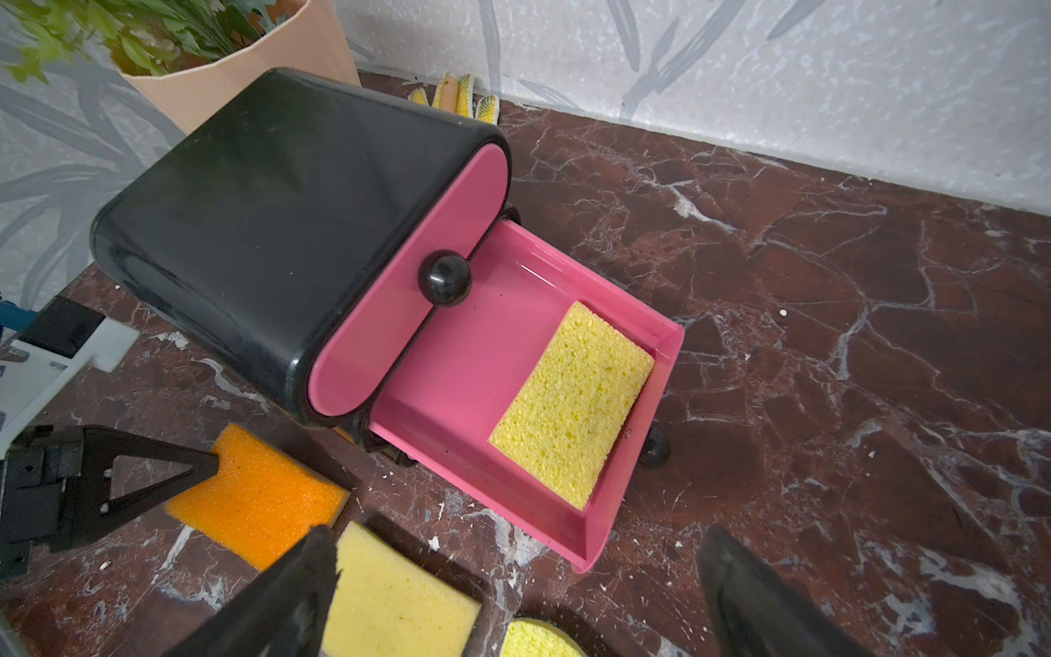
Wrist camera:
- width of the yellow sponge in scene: 74 mm
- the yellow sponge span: 120 mm
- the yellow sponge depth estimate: 267 mm
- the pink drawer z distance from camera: 279 mm
